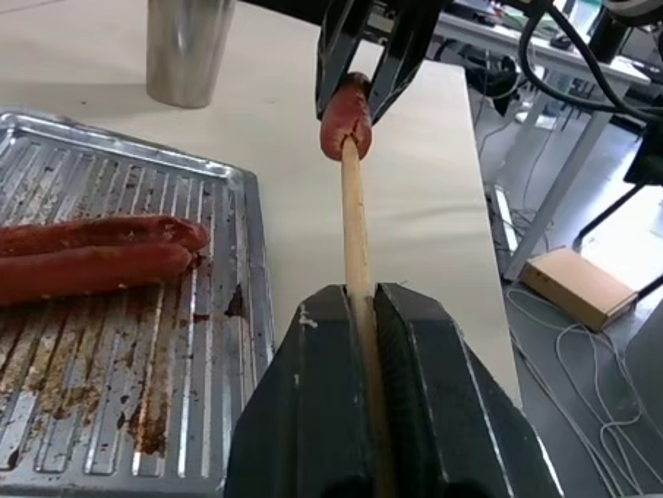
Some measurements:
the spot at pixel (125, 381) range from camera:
7.1 in
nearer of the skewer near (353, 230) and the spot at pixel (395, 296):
The spot at pixel (395, 296)
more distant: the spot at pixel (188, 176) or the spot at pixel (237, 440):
The spot at pixel (188, 176)
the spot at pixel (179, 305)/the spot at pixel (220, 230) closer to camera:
The spot at pixel (179, 305)
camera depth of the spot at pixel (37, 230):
8.2 in
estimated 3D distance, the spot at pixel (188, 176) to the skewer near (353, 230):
7.7 in
